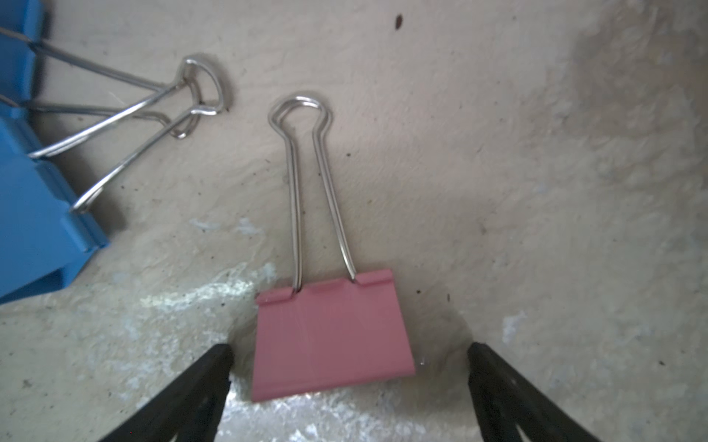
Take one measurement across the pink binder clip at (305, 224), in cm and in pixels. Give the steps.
Real size ≈ 9.6 cm
Edges: (283, 99), (334, 387)
Apparent size = √((334 - 283)² + (387 - 99)²) = 292 px
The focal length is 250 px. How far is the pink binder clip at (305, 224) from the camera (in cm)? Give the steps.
Depth = focal length × real size / apparent size = 250 × 9.6 / 292 = 8.2 cm
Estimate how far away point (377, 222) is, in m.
0.096
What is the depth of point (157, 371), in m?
0.099
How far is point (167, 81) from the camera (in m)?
0.095
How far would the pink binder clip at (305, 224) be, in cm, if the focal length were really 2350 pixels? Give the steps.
Depth = focal length × real size / apparent size = 2350 × 9.6 / 292 = 77.3 cm
